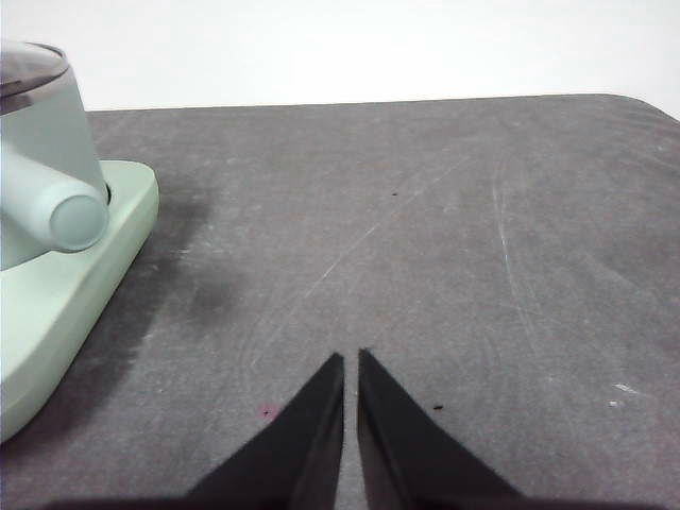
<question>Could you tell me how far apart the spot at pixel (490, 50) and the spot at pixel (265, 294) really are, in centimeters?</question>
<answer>51.3 centimeters</answer>
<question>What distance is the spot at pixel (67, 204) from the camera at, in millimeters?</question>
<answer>197 millimeters</answer>
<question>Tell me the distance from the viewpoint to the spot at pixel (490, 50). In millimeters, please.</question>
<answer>657 millimeters</answer>
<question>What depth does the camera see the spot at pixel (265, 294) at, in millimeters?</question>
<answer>331 millimeters</answer>
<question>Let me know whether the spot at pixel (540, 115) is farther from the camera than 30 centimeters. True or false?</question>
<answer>True</answer>
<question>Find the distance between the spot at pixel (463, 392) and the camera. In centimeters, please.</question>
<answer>25.9 centimeters</answer>
